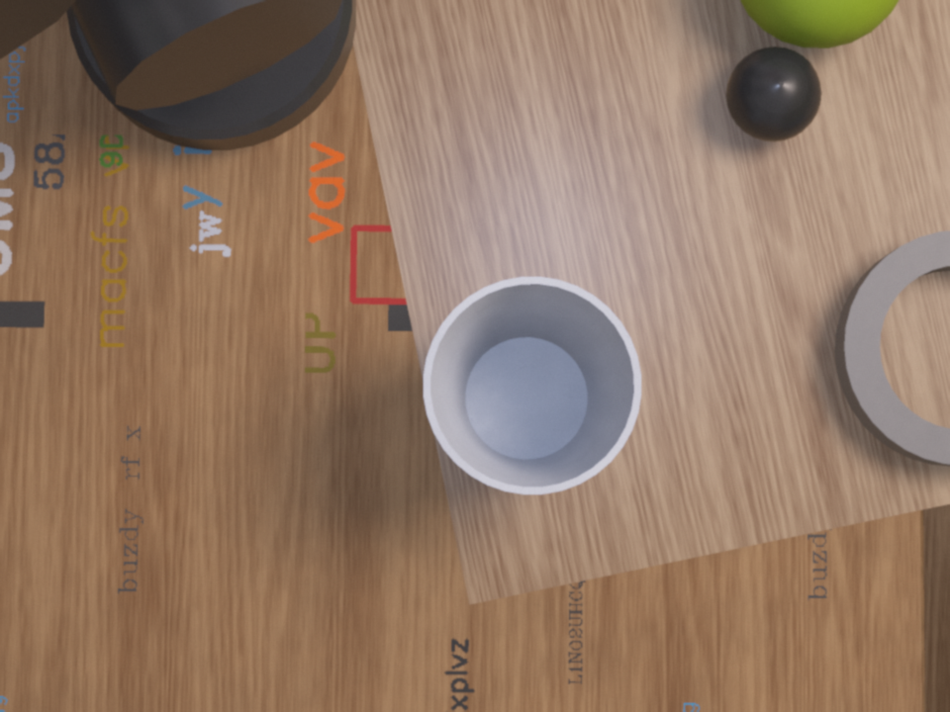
**Question:** How far from pixel (133, 97) is the cup at (531, 385) (centimetres)? Tell me briefly.
**Answer:** Roughly 24 centimeters in a straight line.

**Question:** Range to the ball at (774, 94) (centimetres)? Tell me briefly.
**Answer:** The depth is 85 centimeters.

**Question:** Camera distance of pixel (419, 272) (centimetres)? Tell me briefly.
**Answer:** About 89 centimeters.

**Question:** Between the cup at (531, 385) and pixel (925, 523), which is at greater depth? Tell me briefly.
**Answer:** Pixel (925, 523) is the farther one.

